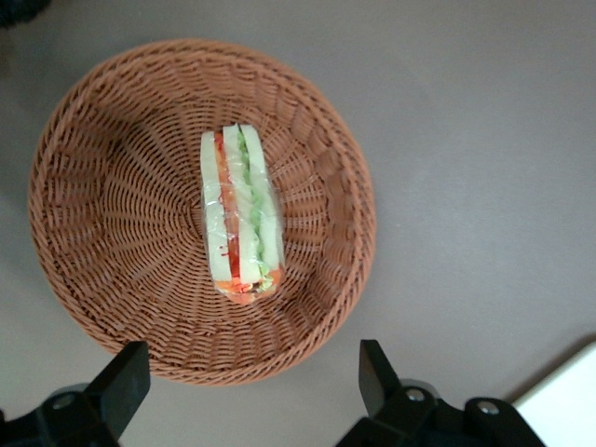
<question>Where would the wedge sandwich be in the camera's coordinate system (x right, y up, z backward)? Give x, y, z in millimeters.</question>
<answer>(-41, 9, -245)</answer>
